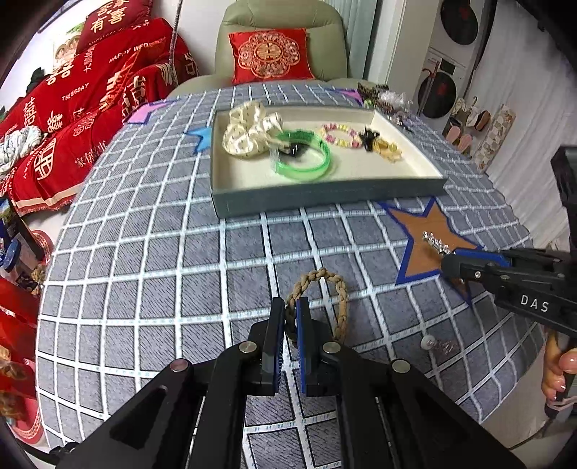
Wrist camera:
i need the depth for point (321,162)
Report lengths in inches.
Answer: Roughly 10.4in.
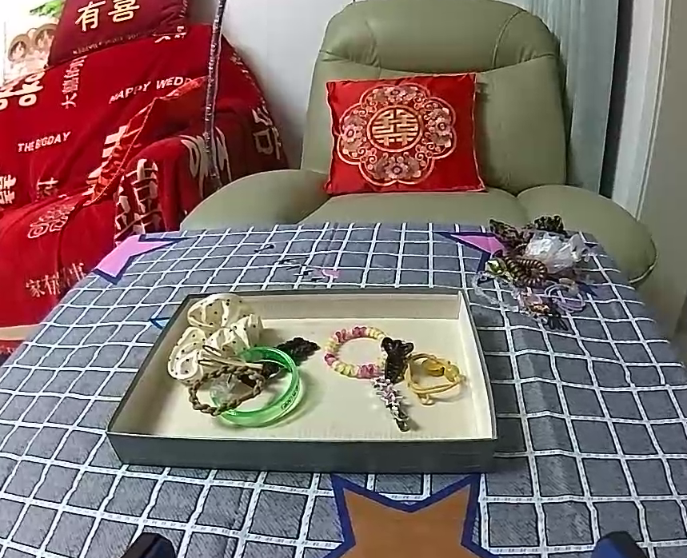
i need the depth for point (25,144)
Report lengths in inches.
Answer: Roughly 68.0in.
